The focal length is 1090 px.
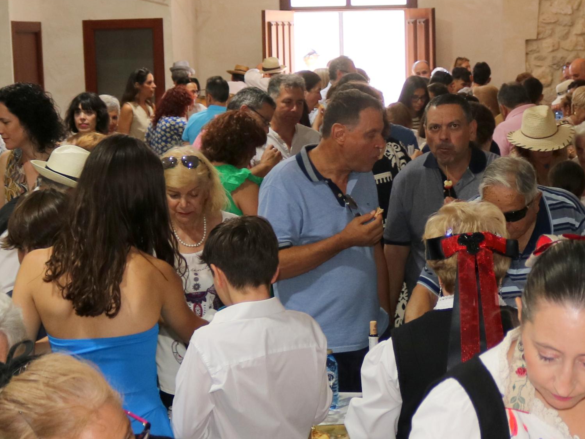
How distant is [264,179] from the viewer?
445 cm

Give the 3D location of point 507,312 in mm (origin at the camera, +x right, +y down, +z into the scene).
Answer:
(529, 228, 2627)

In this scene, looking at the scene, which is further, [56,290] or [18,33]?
[18,33]

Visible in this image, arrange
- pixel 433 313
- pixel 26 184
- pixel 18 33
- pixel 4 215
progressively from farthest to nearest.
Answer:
pixel 18 33
pixel 26 184
pixel 4 215
pixel 433 313

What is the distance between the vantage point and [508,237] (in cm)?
314

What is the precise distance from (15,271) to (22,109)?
160 cm

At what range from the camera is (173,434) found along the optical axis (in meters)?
2.95

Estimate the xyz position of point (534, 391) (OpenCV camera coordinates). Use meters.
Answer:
(0.39, 0.28, 1.71)

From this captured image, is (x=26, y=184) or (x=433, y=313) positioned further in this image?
(x=26, y=184)

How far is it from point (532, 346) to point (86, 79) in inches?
470

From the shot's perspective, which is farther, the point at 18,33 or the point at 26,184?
the point at 18,33

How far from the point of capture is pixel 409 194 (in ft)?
14.9

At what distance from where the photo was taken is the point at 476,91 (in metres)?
9.15

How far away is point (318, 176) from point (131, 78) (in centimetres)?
597

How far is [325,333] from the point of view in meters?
4.12

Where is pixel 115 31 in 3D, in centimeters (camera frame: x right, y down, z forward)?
(-204, -218, 1312)

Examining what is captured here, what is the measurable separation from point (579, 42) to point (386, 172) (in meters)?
9.33

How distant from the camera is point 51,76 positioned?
13.2 meters

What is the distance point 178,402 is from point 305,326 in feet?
1.33

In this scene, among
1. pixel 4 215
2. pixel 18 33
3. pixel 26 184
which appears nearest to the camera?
pixel 4 215

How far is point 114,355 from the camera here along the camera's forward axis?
2972 millimetres

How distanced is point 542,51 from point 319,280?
10.0 m

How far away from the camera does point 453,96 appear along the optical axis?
4641 millimetres
